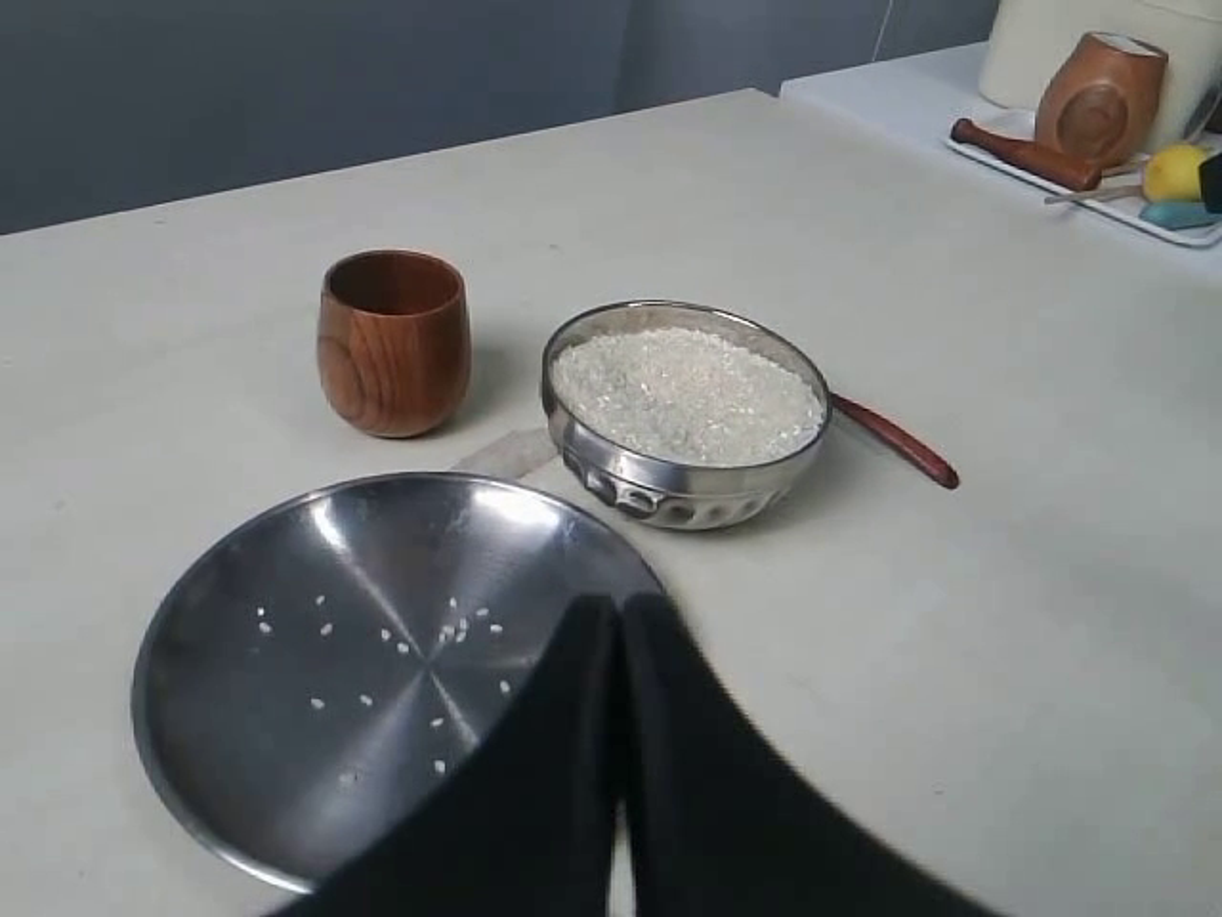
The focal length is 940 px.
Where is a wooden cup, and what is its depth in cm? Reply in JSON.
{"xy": [392, 319], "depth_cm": 42.8}
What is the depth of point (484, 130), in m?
1.102
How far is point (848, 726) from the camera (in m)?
0.374
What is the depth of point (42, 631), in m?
0.360
